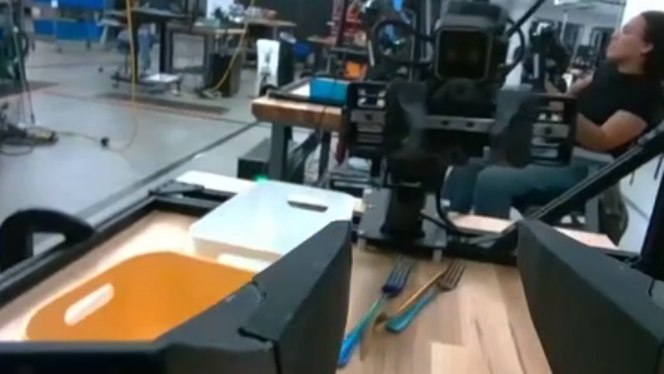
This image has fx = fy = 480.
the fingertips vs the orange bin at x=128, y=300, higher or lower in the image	higher
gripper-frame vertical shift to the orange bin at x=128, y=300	down 20.0 centimetres
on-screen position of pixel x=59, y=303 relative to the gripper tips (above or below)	below
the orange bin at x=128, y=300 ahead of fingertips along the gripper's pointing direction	24.9 centimetres
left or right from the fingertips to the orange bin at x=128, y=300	left
